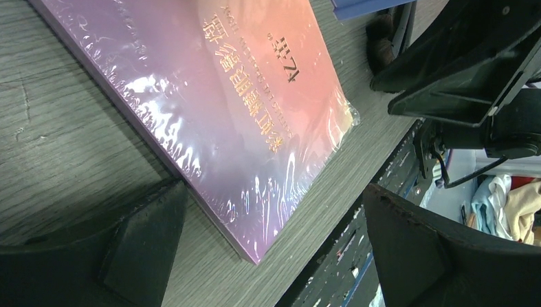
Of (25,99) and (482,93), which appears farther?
(482,93)

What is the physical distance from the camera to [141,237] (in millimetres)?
101

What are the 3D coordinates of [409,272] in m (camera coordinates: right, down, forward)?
(0.045, 0.039, 0.095)

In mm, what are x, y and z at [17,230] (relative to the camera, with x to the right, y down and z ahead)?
(-90, 27, 107)

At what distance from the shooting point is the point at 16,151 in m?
0.105

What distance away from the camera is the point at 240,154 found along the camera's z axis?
162mm

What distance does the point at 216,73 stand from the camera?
0.147 metres

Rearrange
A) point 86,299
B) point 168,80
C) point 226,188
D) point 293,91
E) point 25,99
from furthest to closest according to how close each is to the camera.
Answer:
1. point 293,91
2. point 226,188
3. point 168,80
4. point 25,99
5. point 86,299

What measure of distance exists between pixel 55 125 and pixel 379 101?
291mm

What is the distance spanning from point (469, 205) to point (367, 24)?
0.603 meters

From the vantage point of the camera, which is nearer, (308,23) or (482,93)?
(308,23)

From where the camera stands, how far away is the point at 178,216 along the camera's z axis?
0.451 ft

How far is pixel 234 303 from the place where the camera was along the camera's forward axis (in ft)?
0.593

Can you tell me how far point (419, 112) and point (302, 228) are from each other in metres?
0.139

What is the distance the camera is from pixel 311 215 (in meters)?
0.236

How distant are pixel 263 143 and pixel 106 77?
0.283 ft

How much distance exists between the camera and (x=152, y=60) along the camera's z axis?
12.6 centimetres

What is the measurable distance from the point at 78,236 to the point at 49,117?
5.9 cm

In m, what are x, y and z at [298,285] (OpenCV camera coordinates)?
(0.022, 0.103, 0.231)

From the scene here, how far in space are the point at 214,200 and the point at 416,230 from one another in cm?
9.7

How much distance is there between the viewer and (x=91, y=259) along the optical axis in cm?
7.5

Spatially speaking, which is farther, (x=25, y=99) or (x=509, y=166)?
(x=509, y=166)

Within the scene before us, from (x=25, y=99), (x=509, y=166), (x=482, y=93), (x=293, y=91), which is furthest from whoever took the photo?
(x=509, y=166)
